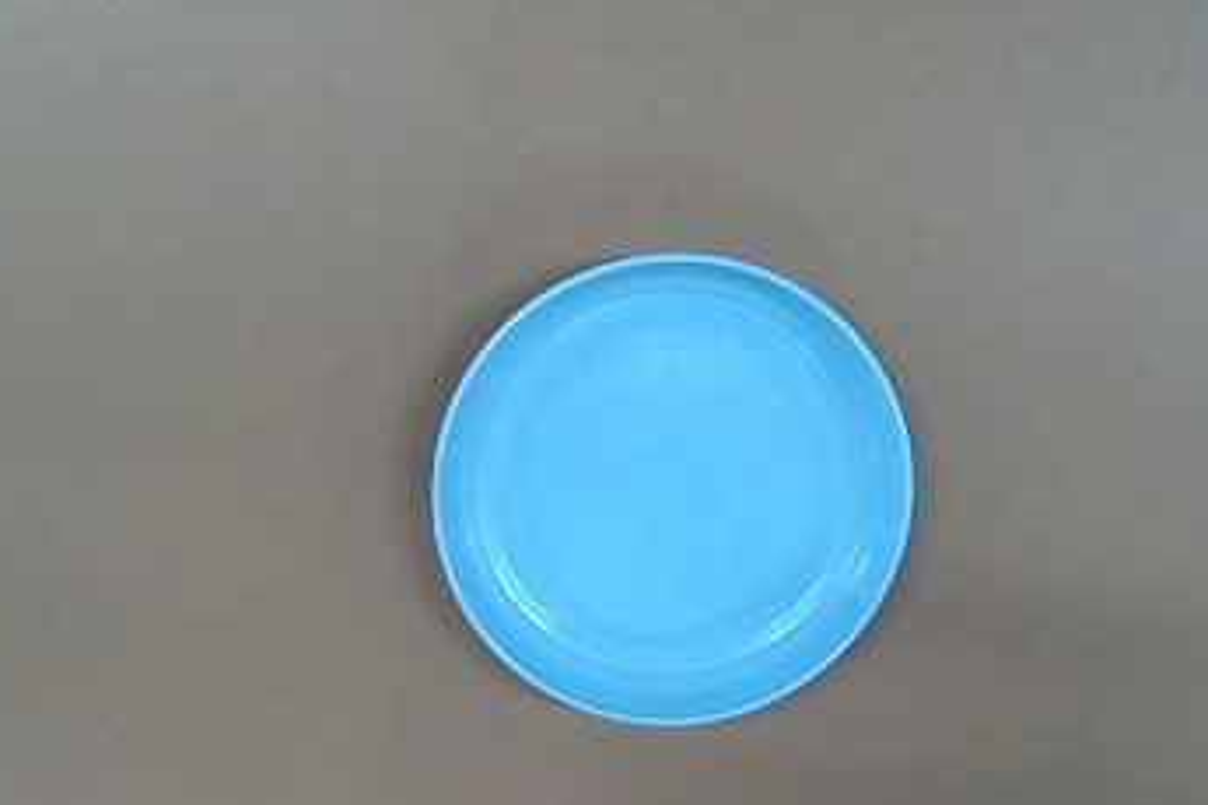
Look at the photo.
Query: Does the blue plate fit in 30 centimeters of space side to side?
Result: yes
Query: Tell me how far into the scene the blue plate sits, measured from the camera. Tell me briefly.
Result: The blue plate appears at a camera distance of 56.9 centimeters.
